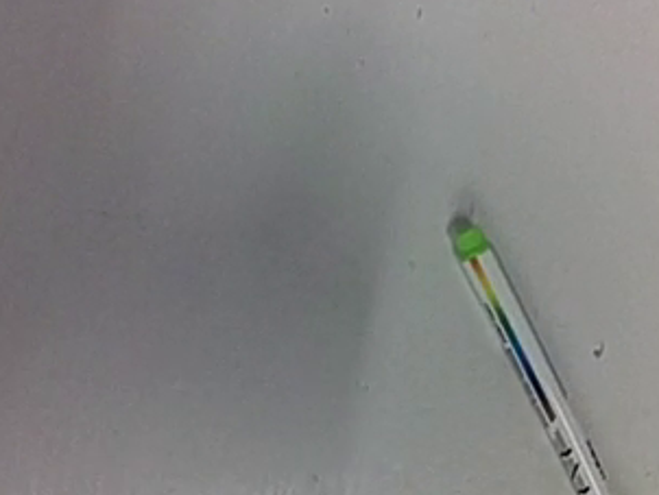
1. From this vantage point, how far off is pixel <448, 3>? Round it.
About 23 centimetres.
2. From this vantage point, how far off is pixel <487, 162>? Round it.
About 23 centimetres.
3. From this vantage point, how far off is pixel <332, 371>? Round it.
About 21 centimetres.
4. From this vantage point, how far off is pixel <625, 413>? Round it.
About 23 centimetres.
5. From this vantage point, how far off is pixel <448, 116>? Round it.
About 23 centimetres.
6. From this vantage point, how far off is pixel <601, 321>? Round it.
About 23 centimetres.
